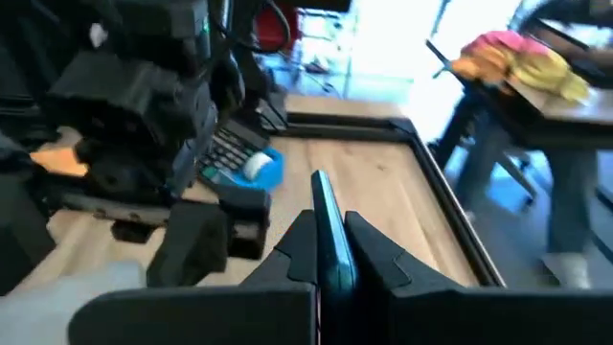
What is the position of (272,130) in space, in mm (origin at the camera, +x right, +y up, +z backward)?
(-73, 87, -647)

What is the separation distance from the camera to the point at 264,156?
522 mm

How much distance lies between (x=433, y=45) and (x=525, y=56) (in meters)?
0.424

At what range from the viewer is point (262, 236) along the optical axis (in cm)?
18.7

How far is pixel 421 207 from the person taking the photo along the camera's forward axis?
0.565 metres

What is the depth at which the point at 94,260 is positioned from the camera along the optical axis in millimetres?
411

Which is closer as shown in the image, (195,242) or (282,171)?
(195,242)

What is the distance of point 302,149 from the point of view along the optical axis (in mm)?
649

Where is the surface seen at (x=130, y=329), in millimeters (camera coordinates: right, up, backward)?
(-21, -19, -37)

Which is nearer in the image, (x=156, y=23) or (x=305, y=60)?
(x=156, y=23)

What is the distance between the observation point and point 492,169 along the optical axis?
155.1 centimetres

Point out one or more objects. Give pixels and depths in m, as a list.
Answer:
- narrow teal-edged slab (327, 239): 0.084 m

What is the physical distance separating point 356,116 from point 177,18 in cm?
58.3

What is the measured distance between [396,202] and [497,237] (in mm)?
1408

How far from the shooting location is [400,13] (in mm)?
3067

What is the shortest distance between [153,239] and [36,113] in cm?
40.4

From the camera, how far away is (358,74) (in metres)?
3.051
